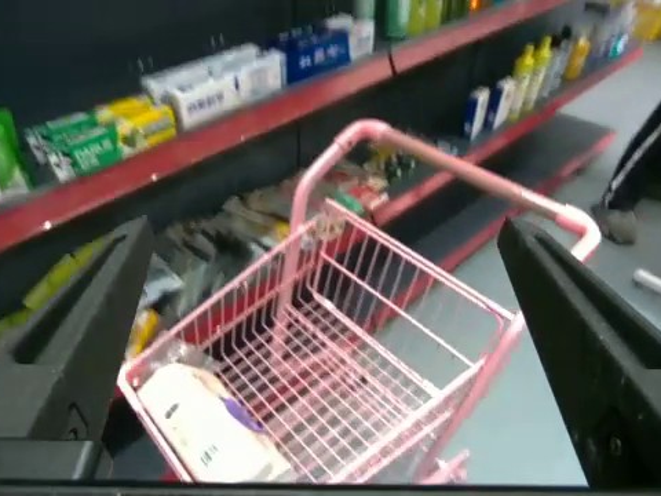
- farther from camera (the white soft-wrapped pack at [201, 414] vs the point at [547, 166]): The point at [547, 166].
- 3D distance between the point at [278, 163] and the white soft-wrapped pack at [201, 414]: 2.7 feet.
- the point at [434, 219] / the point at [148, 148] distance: 4.0 feet.
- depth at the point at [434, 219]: 5.6 feet.
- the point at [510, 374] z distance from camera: 4.6 feet.
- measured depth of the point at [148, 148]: 2.2 feet.
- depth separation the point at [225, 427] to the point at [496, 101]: 2.9 feet.
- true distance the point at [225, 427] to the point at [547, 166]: 6.4 feet.
